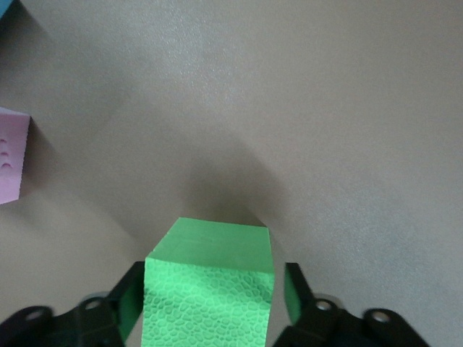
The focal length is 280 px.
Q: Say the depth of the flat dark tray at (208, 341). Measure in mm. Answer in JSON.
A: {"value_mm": null}
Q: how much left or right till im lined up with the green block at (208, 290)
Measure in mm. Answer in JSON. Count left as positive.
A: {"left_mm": 1}
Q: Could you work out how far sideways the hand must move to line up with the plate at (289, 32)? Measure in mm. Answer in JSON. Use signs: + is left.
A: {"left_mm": null}
